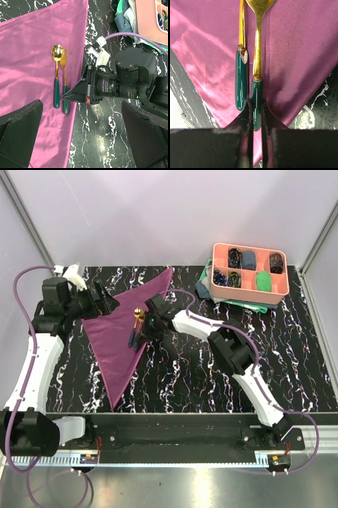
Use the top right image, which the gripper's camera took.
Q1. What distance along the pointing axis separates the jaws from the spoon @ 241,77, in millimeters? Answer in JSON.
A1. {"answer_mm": 13}

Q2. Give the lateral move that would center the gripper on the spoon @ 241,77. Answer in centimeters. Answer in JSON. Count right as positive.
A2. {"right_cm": -1.7}

